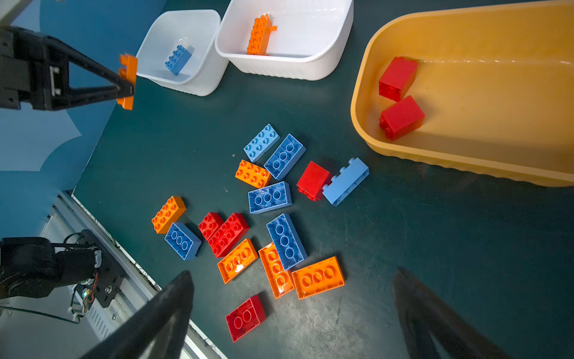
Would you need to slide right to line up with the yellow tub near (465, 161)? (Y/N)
Y
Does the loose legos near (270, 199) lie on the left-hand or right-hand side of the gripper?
Left for the loose legos near (270, 199).
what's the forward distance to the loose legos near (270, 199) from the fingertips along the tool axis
Roughly 19.8 centimetres ahead of the tips.
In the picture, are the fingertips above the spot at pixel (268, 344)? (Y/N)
Y.
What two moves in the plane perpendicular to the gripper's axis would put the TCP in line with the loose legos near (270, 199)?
Move the gripper 2.5 centimetres to the left and 8.5 centimetres down.
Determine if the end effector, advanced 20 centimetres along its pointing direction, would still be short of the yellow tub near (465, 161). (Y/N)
N
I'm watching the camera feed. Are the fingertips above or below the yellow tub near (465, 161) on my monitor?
In the photo, the fingertips are below the yellow tub near (465, 161).
